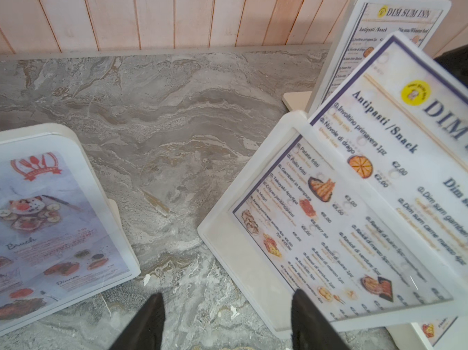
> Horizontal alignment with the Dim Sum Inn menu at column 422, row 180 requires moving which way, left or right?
Going by the photo, right.
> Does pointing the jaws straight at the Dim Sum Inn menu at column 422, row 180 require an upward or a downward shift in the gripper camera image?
That's a move up.
